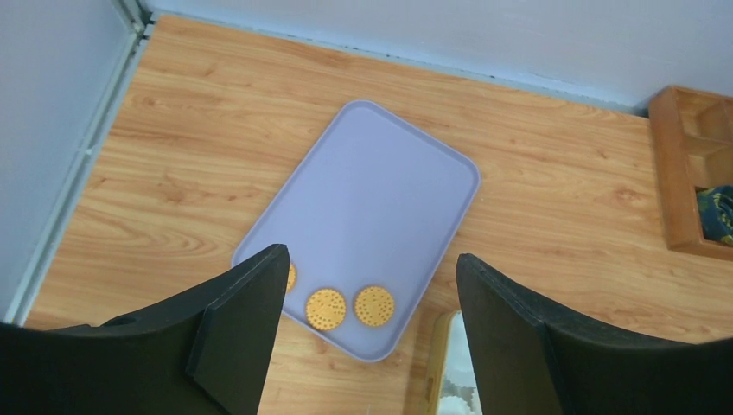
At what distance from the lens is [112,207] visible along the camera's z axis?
45.3cm

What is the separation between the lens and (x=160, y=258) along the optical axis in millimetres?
441

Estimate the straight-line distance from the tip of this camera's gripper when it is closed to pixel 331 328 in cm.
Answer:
30.8

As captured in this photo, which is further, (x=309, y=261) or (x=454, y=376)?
(x=309, y=261)

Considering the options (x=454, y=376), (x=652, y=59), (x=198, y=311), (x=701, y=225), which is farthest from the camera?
(x=652, y=59)

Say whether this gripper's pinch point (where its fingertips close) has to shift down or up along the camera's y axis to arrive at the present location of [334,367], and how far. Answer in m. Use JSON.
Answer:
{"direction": "down", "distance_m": 0.161}

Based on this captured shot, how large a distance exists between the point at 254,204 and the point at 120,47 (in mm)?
340

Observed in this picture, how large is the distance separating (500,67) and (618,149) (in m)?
0.229

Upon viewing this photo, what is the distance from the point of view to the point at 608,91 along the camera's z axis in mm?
616

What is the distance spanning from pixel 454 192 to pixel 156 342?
0.483m

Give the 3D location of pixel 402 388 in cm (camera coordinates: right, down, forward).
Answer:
(3.4, 20.6, 43.1)

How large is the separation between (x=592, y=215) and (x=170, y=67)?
0.645 meters

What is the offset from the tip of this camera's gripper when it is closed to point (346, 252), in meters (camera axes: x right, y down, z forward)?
(-0.033, 0.034, 0.321)

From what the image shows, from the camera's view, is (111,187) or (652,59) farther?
(652,59)

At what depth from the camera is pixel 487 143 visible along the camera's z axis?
1.827 feet

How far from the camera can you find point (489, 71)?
605mm

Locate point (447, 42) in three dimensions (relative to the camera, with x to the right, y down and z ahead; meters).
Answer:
(0.113, -0.257, 0.566)

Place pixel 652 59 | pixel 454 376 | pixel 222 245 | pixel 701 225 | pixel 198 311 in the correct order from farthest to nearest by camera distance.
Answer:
pixel 652 59 → pixel 701 225 → pixel 222 245 → pixel 454 376 → pixel 198 311

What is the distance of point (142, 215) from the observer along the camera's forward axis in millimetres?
454

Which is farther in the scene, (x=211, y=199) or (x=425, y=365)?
(x=211, y=199)

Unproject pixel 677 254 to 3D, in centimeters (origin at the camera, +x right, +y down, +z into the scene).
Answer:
(44.6, 6.3, 54.0)

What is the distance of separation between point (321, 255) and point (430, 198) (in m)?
0.166

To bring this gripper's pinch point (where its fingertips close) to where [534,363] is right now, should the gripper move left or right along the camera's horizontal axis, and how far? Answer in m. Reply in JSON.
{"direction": "right", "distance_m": 0.035}

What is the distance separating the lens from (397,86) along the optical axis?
568 mm

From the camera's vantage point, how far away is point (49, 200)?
0.471 m

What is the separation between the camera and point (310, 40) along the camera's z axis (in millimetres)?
584

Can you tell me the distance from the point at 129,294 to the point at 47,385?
45.4 cm
